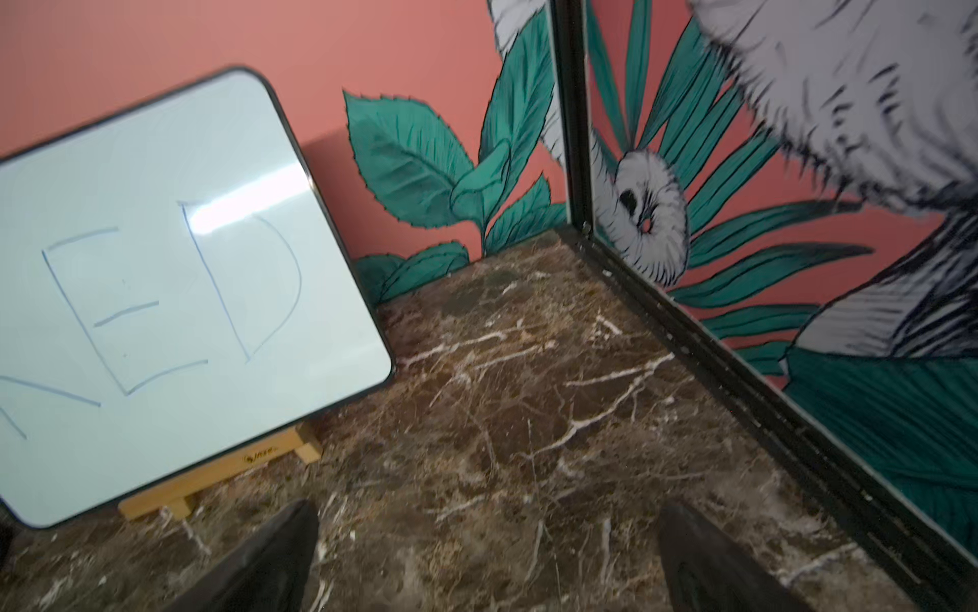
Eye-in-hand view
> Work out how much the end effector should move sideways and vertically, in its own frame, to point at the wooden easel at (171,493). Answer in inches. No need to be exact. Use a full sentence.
In the gripper frame, pointing the fingers straight at the wooden easel at (171,493) calls for a shift of 13 inches to the left and 9 inches down.
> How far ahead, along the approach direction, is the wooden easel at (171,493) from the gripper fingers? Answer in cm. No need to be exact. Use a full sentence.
Depth-wise, along the approach, the wooden easel at (171,493) lies in front of the fingers by 18 centimetres.
